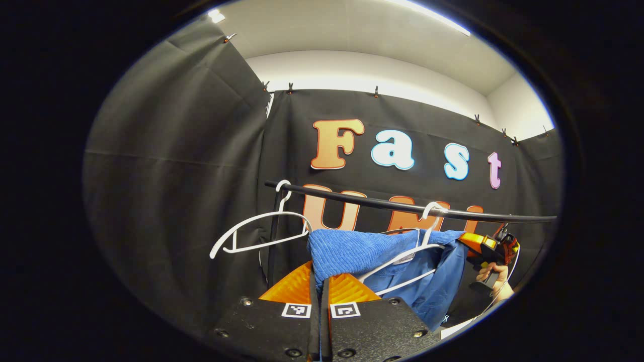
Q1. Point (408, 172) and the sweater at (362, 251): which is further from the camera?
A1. point (408, 172)

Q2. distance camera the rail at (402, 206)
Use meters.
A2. approximately 0.261 meters

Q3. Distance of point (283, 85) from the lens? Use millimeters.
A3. approximately 935 millimeters

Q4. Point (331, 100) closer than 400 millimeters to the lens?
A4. nope

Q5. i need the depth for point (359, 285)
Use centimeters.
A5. approximately 8.7 centimeters

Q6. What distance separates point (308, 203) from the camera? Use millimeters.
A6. approximately 807 millimeters

